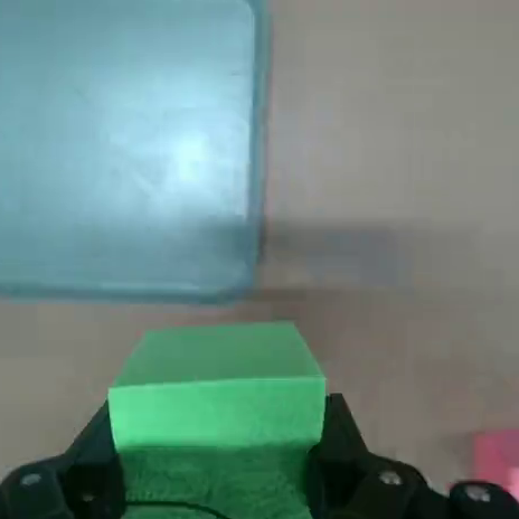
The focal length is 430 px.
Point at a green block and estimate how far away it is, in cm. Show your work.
Position in the image: (216, 407)
Endpoints: (112, 429), (321, 429)
Apparent size = 321 - 112 = 209 px
Real size: about 5.4 cm
Distance = focal length * real size / apparent size = 430 * 5.4 / 209 = 11.1 cm
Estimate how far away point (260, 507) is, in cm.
11.4
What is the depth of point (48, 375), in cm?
37.8
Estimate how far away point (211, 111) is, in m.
0.335
